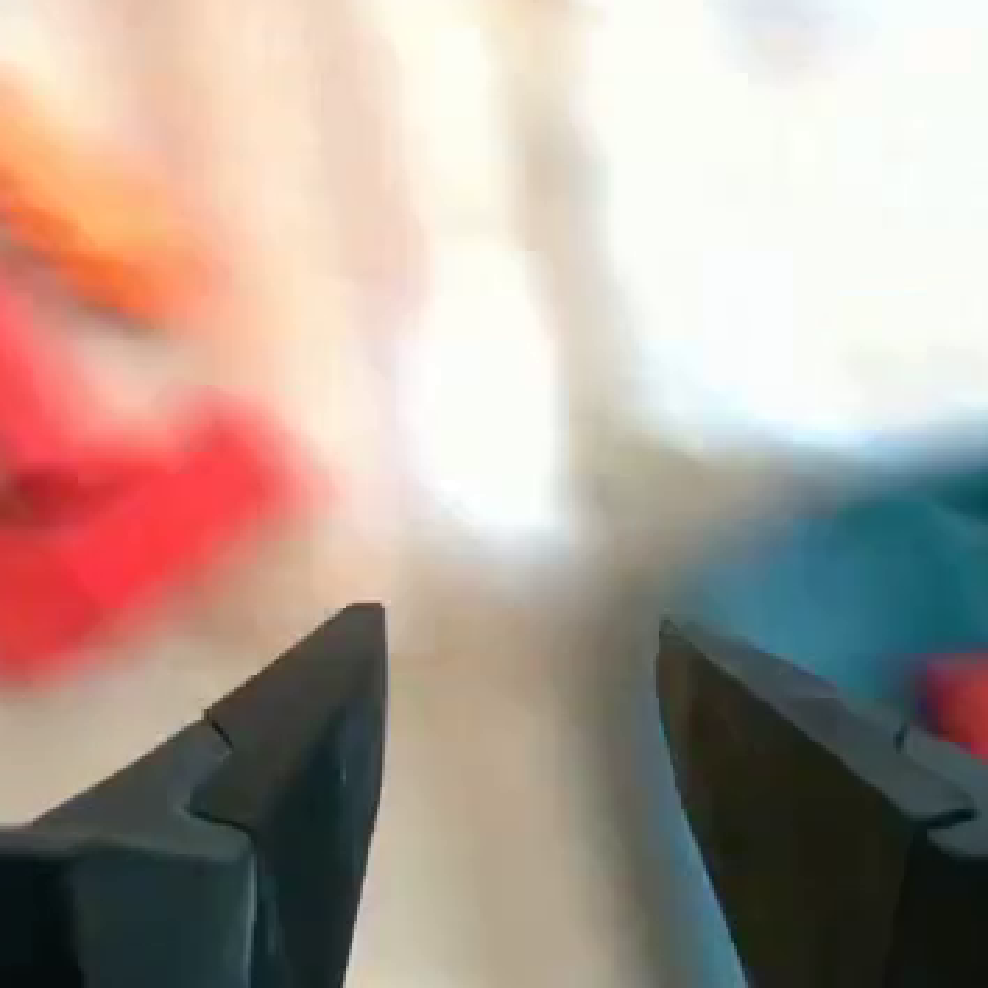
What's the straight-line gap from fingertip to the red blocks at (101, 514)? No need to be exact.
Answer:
5in
